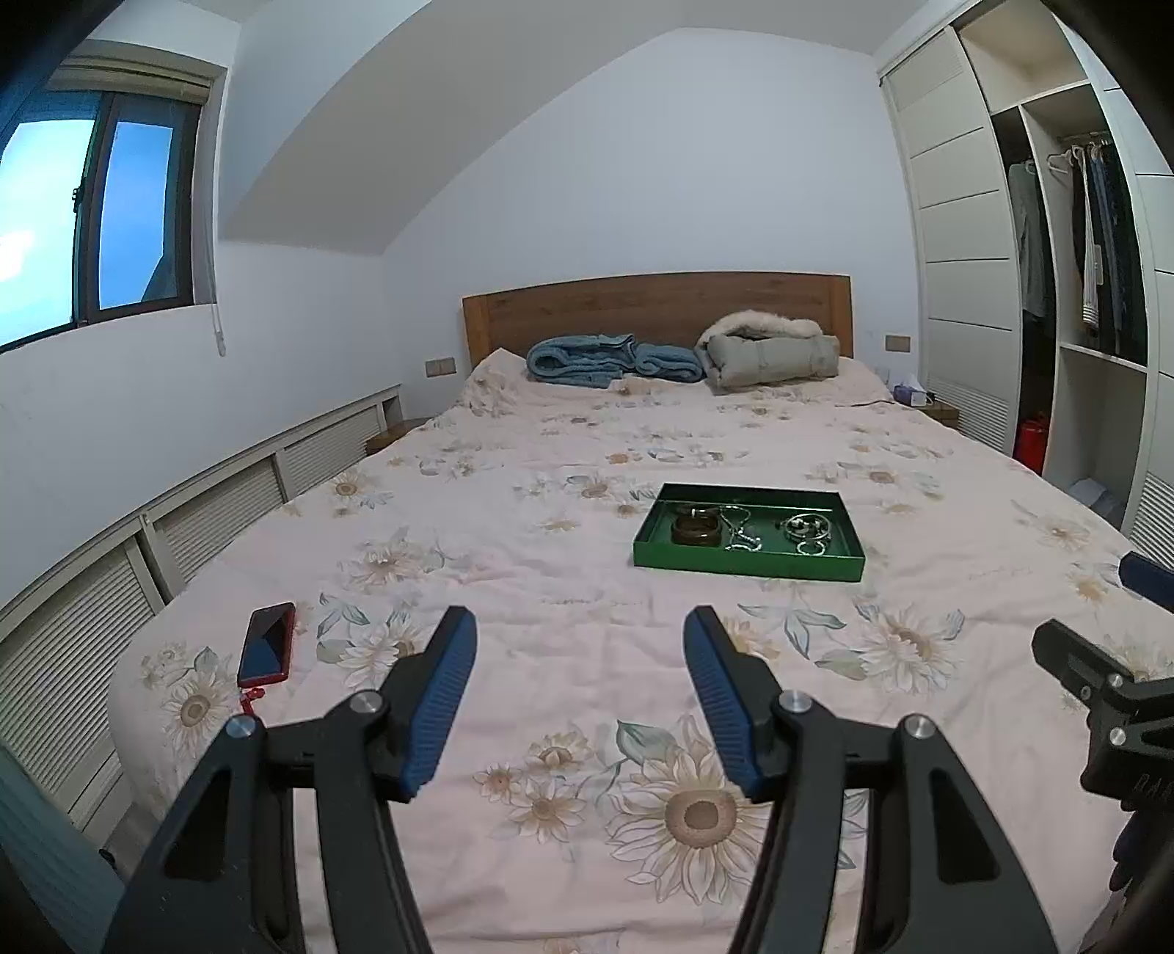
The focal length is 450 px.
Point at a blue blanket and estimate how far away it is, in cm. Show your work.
Pixel: (577, 359)
Edges: (527, 362), (698, 360)
Size in pixels = sqrt((698 - 527)^2 + (362 - 360)^2) = 171 px
Physical size ≈ 66.7 cm
Distance from the camera = focal length * physical size / size in pixels = 450 * 66.7 / 171 = 175.5 cm
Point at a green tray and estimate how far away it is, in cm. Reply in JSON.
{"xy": [654, 548], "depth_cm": 56.1}
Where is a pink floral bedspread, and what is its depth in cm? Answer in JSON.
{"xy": [580, 816], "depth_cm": 27.0}
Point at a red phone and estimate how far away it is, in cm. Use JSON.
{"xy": [266, 650], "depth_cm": 44.7}
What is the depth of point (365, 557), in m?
0.665
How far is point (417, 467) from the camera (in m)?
1.071
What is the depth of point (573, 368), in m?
1.684
